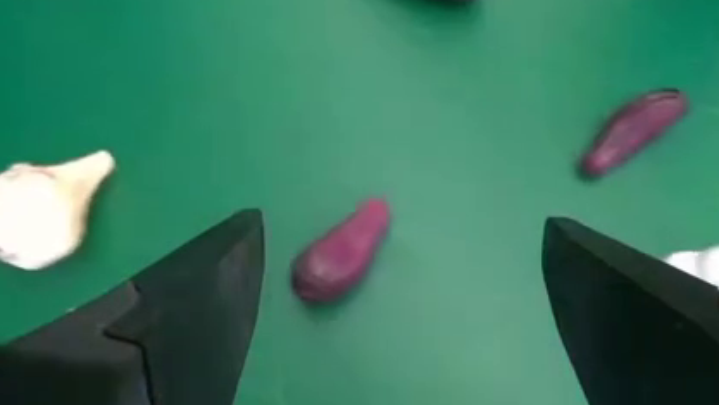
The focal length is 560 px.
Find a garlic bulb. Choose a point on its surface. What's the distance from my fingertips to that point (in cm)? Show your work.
Where the fingertips would meet: at (412, 234), depth ≈ 10.9 cm
Garlic bulb: at (28, 211), depth ≈ 23.3 cm
Ahead = object depth − fingertip depth = 23.3 − 10.9 = 12.4 cm
Right of the fingertips ≈ -14.9 cm
Down from the fingertips ≈ 1.2 cm
Total distance = √(ahead² + right² + down²) = √(12.4² + (-14.9)² + 1.2²) = 19.4 cm
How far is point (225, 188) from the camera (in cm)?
27.2
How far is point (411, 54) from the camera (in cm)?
30.6
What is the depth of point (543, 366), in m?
0.223
